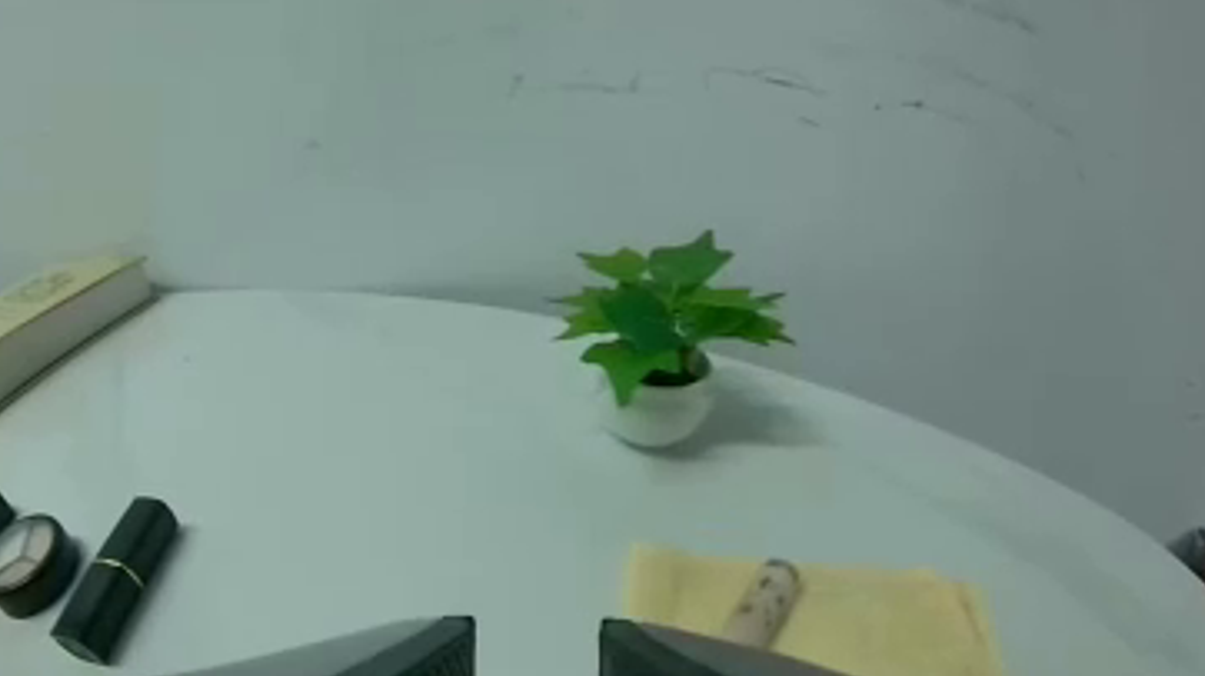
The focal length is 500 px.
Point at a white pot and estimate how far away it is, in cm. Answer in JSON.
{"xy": [657, 417], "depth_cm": 23.5}
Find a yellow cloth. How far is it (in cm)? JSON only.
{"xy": [910, 631], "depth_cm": 16.3}
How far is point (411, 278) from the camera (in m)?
0.41
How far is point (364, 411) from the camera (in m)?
0.28
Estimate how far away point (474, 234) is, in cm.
38.7
